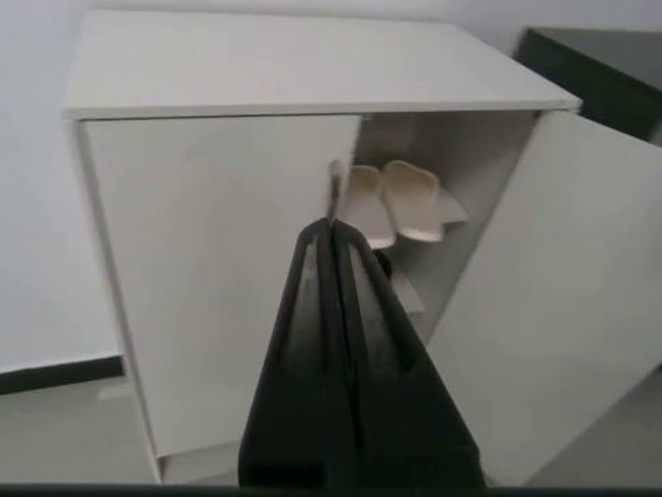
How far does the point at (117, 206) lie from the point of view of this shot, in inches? The z-distance from the camera to the point at (117, 206) is 14.5 in.
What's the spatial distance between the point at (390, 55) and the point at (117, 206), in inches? Measured in 3D, the distance from the point at (390, 55) to the point at (117, 206) is 12.9 in.
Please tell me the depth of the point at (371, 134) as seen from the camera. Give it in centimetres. The distance from the camera to the point at (371, 134) is 75.1 cm.
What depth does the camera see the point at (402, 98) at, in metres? Looking through the camera, the point at (402, 98) is about 0.414 m away.
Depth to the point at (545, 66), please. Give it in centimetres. The distance from the camera to the point at (545, 66) is 69.5 cm.
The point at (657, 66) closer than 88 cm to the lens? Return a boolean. true
